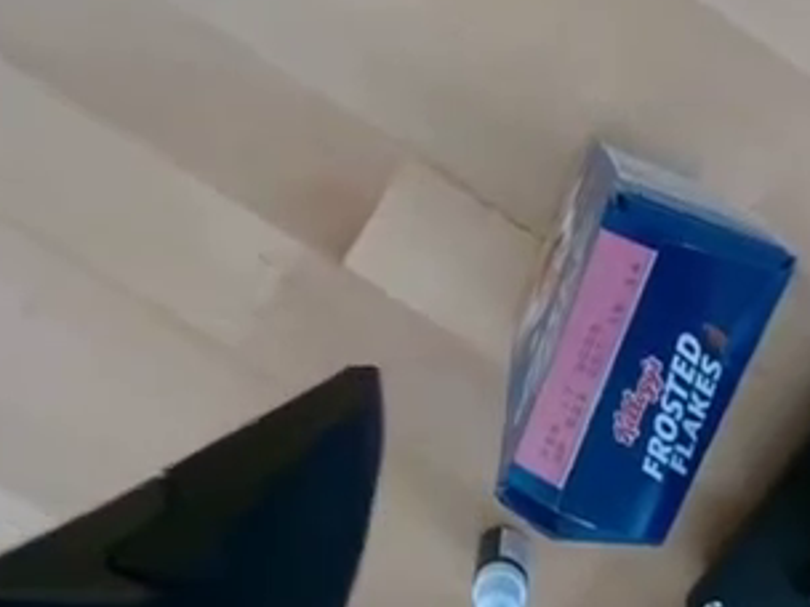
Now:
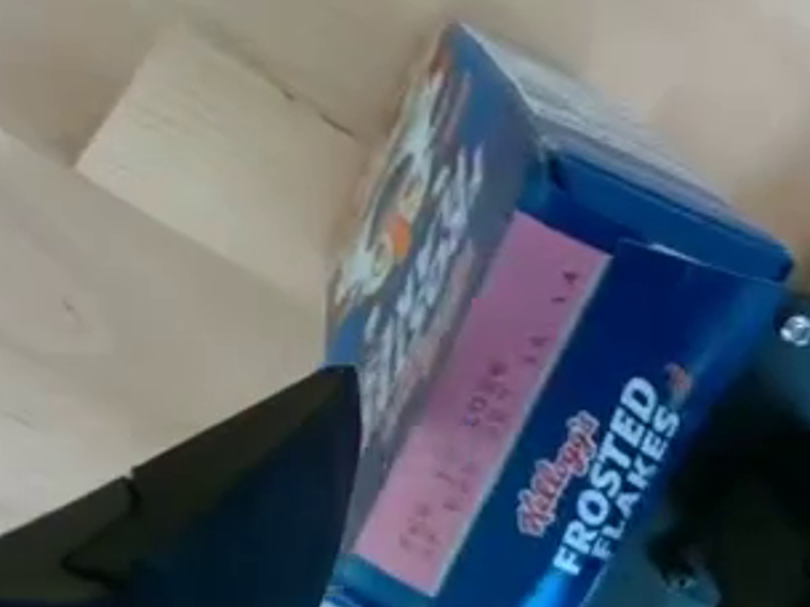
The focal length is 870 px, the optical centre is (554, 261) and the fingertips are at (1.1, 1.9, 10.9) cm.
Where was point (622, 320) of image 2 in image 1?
[671, 294]
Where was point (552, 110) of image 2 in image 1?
[639, 180]
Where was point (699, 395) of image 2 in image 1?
[744, 361]
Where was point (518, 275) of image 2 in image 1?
[602, 269]
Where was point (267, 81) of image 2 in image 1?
[470, 196]
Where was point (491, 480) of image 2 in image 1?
[594, 404]
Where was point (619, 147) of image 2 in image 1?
[679, 197]
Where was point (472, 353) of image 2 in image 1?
[579, 323]
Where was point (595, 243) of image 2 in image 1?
[647, 244]
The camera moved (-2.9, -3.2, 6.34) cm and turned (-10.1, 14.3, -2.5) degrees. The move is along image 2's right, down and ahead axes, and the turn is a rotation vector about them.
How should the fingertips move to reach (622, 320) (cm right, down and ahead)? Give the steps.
In image 1: (671, 294)
Lens distortion: small
Corrected for the turn = (671, 294) rotated by (10.1, -14.3, 2.5) degrees = (454, 140)
Disparity in y = 140 − 320 = -180 px
Pixels from centre = 140 − 261 = -121 px
Depth = (focal length × move down − pixels from centre × move ahead) / disparity = (870 × (-3.2) − (-121) × 6.34) / (-180) = (-2784 − (-767.14)) / (-180) = -2016.86 / (-180) = 11.2 cm
Right of the camera = (x − centre x) × depth / focal length = (622 − 554) × 11.2 / 870 = 0.9 cm
Down from the camera = (y − centre y) × depth / focal length = (320 − 261) × 11.2 / 870 = 0.8 cm
From the fingertips = (right, down, depth) − fingertips = (0.9, 0.8, 11.2) − (1.1, 1.9, 10.9) = (-0.2, -1.1, 0.3) cm
Between the fingers? maybe
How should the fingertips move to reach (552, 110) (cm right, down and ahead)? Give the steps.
In image 1: (639, 180)
Lens distortion: small
Corrected for the turn = (639, 180) rotated by (10.1, -14.3, 2.5) degrees = (426, 18)
Disparity in x = 426 − 552 = -126 px
Pixels from centre = 426 − 554 = -128 px
Depth = (focal length × move right − pixels from centre × move ahead) / disparity = (870 × (-2.9) − (-128) × 6.34) / (-126) = (-2523 − (-811.52)) / (-126) = -1711.48 / (-126) = 13.6 cm
Right of the camera = (x − centre x) × depth / focal length = (552 − 554) × 13.6 / 870 = 0.0 cm
Down from the camera = (y − centre y) × depth / focal length = (110 − 261) × 13.6 / 870 = -2.4 cm
From the fingertips = (right, down, depth) − fingertips = (0.0, -2.4, 13.6) − (1.1, 1.9, 10.9) = (-1.1, -4.3, 2.7) cm
Between the fingers? no
